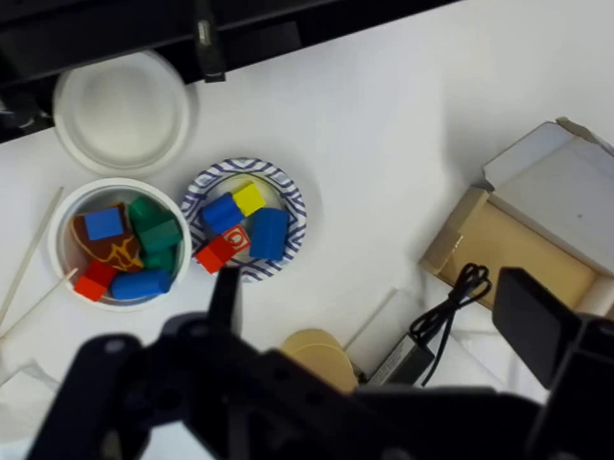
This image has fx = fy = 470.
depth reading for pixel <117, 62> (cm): 52.7
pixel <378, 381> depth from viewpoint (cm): 60.6
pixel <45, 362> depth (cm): 58.7
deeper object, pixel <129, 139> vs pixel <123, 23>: pixel <129, 139>
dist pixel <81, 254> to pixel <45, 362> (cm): 17.3
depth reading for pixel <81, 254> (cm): 52.8
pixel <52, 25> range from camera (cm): 38.9
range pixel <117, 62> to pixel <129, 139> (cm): 8.7
